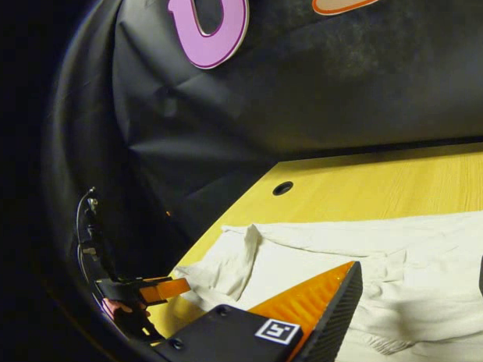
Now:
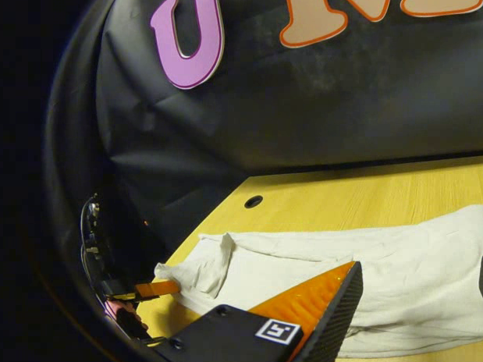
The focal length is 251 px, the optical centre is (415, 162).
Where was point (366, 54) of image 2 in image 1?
[410, 22]
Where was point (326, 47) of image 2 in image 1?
[365, 15]
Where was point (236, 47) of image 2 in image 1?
[263, 19]
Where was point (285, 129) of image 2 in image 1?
[319, 108]
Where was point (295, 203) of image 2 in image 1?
[329, 189]
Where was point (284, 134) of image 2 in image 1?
[318, 113]
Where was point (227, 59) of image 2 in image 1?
[253, 33]
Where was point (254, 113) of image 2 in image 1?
[284, 91]
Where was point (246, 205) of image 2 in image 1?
[275, 193]
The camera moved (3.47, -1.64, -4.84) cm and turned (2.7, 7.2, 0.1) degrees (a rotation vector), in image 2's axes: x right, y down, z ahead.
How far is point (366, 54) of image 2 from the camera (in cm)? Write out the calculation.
In image 1: (410, 22)
Lens distortion: too large to triangulate
Depth by eye ≈ 36.4 cm
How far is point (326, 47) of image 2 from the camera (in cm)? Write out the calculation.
In image 1: (365, 15)
Lens distortion: too large to triangulate
Depth by eye ≈ 34.8 cm
